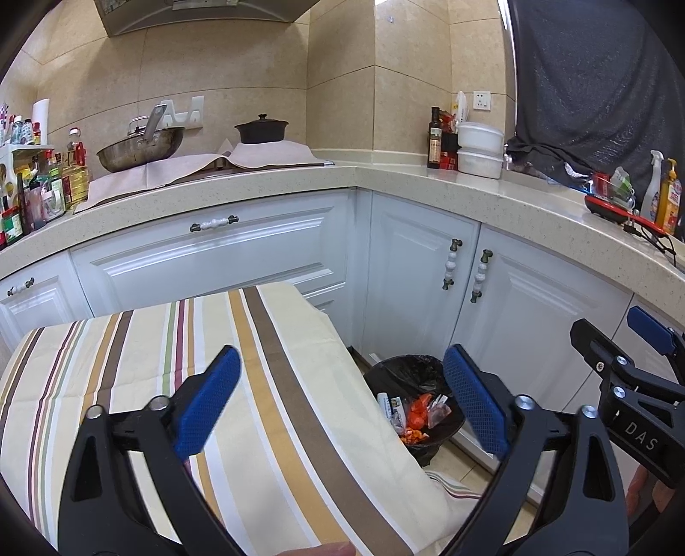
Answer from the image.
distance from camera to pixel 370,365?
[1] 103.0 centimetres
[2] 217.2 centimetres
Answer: 1
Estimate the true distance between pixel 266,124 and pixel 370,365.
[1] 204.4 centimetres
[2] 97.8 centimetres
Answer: 2
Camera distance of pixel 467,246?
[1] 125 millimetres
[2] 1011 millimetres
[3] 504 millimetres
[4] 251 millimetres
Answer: 3
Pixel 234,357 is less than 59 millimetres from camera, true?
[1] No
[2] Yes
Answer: 1
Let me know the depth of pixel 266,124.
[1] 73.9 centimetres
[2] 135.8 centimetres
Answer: 1
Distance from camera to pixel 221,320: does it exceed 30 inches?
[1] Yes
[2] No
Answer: 2
